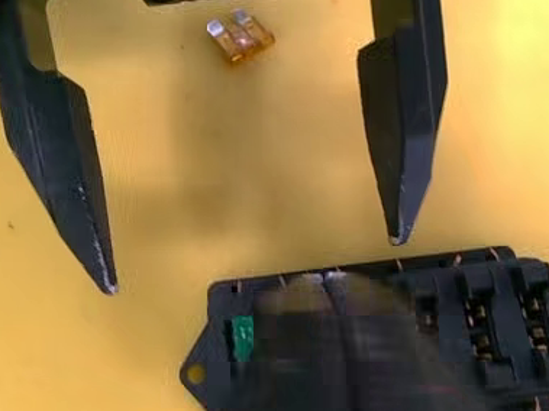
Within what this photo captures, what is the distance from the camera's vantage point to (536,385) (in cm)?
13.6

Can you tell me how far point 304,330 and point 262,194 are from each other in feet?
0.352

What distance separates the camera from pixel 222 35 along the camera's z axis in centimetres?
19.0

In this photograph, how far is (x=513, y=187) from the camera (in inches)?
7.16

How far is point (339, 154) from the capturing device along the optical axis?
0.184m

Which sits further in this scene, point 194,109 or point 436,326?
point 194,109

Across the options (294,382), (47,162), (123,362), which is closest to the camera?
(294,382)

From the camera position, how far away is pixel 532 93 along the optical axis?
7.56 inches

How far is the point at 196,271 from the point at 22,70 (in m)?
0.076

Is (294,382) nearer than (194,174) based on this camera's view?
Yes

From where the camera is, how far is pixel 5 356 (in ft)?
0.525

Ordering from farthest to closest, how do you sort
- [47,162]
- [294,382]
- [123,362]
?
[123,362] → [47,162] → [294,382]

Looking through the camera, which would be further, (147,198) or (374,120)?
(147,198)

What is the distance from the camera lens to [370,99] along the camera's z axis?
5.74 inches

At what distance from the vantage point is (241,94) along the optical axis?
7.42 inches

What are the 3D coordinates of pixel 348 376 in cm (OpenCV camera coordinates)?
(0.9, 2.0, 6.5)

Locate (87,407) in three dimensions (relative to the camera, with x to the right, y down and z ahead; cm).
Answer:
(-5.3, 5.8, 15.7)

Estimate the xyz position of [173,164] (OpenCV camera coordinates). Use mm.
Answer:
(-32, -13, 180)

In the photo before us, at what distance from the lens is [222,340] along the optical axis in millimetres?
150

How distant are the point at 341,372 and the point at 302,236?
0.360ft

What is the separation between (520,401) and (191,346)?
9.2cm

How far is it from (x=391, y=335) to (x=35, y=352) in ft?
0.412

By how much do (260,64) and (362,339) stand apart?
138 mm
